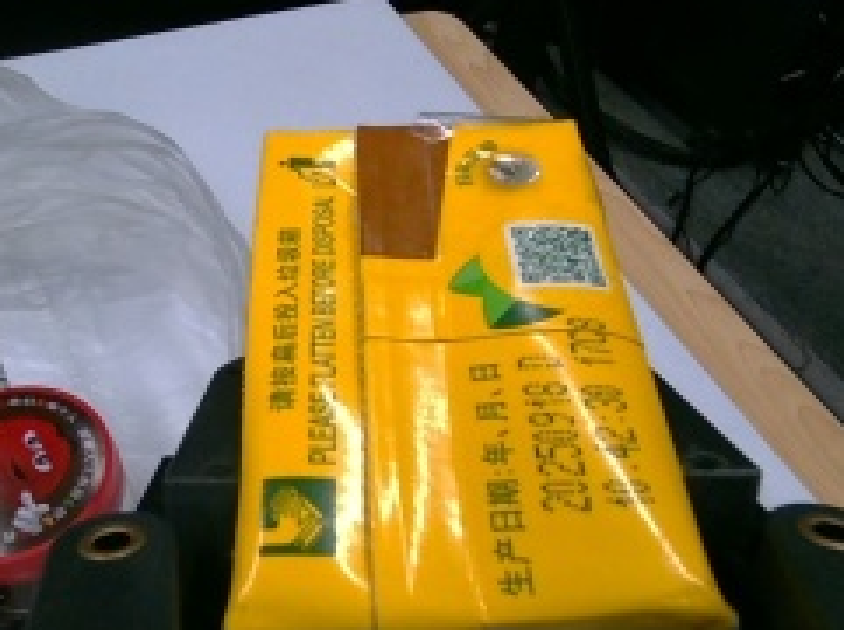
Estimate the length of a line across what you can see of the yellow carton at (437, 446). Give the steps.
True span ≈ 3.9 cm
Endpoints: (247, 449), (671, 444)
Span in the image = sqrt((671 - 247)^2 + (449 - 444)^2) = 424 px
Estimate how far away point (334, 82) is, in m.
0.51
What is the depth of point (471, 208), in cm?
8.4
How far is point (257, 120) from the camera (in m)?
0.47
